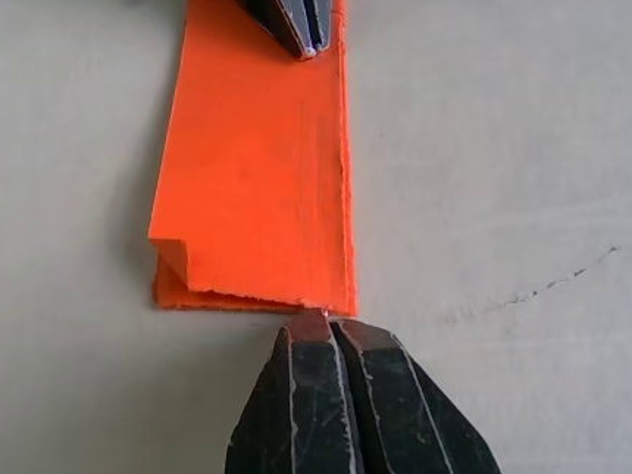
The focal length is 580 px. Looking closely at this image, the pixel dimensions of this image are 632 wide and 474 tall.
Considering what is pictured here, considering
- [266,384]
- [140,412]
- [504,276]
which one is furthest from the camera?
[504,276]

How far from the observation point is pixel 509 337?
11.3 centimetres

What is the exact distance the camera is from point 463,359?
0.359ft

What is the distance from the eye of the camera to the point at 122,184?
0.378ft

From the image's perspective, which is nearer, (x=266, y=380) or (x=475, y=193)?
(x=266, y=380)

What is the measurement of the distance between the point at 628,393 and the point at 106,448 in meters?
0.097

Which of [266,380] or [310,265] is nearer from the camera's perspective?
[266,380]

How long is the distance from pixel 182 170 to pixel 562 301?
8.1 centimetres

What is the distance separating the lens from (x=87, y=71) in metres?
0.126

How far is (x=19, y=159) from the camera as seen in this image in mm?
115

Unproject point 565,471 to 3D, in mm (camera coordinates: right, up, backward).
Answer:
(45, -42, -103)

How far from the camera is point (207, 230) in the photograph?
0.111 metres

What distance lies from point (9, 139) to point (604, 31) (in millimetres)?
148

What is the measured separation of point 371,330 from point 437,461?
36 mm

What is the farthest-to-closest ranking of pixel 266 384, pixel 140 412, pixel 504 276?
pixel 504 276, pixel 140 412, pixel 266 384

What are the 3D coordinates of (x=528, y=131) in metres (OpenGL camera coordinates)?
(0.049, 0.024, -0.136)

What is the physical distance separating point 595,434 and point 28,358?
104mm

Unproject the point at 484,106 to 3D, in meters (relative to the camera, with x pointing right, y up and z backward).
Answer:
(0.039, 0.030, -0.138)

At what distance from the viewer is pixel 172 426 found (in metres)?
0.096

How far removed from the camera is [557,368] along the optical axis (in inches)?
4.38

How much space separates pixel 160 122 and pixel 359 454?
0.282 ft

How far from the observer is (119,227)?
11.1cm

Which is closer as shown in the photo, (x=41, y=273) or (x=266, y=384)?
(x=266, y=384)
